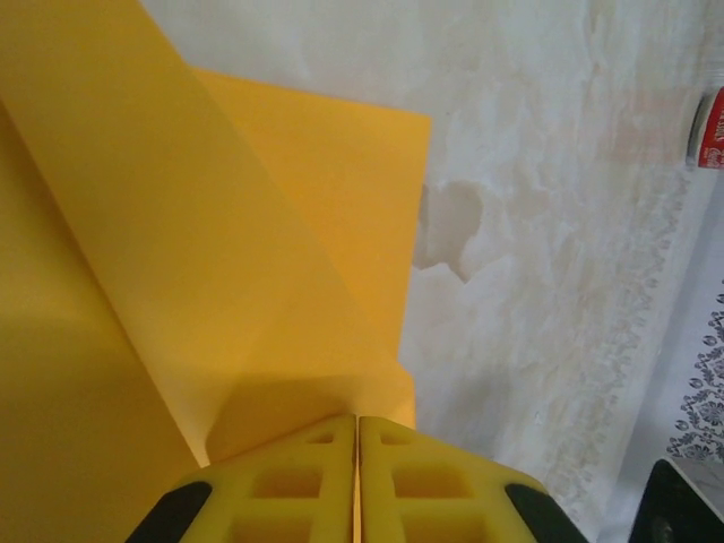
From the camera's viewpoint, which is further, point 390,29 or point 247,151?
point 390,29

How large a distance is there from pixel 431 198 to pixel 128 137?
76 mm

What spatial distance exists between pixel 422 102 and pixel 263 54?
0.145ft

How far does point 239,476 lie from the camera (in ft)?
0.22

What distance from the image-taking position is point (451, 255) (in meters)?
0.13

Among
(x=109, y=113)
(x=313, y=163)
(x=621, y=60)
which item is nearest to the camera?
(x=109, y=113)

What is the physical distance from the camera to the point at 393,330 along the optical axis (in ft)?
0.37

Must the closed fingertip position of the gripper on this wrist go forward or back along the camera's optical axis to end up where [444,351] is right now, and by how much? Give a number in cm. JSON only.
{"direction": "forward", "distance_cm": 4.6}

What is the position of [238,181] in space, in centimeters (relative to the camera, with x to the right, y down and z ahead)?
(-1.7, -1.4, 6.6)

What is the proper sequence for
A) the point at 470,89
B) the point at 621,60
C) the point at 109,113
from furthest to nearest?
the point at 621,60
the point at 470,89
the point at 109,113

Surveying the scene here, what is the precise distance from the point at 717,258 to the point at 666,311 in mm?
167

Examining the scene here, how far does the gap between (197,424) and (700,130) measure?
43.6 centimetres

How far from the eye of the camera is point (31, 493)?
61 millimetres

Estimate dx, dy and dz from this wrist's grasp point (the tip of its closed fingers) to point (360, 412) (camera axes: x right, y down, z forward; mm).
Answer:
(0, -5, 3)

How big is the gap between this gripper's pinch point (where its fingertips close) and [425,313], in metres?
0.04

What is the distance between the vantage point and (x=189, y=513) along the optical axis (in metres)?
0.06

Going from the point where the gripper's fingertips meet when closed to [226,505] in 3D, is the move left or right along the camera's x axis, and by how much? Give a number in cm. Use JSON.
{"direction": "left", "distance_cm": 1.8}

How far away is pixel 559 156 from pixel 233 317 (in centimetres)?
14.8

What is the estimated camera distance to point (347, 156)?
88 millimetres

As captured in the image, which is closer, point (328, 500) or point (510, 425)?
point (328, 500)

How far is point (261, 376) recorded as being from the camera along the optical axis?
78 mm

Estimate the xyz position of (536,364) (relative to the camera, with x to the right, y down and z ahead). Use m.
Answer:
(0.087, 0.043, 0.211)

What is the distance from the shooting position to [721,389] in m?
0.57

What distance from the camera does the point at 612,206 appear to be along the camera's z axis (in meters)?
0.24

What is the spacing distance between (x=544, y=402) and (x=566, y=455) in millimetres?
105

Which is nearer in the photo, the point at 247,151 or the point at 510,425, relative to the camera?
the point at 247,151

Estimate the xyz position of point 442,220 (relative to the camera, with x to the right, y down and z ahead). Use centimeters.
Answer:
(2.4, -1.5, 12.1)
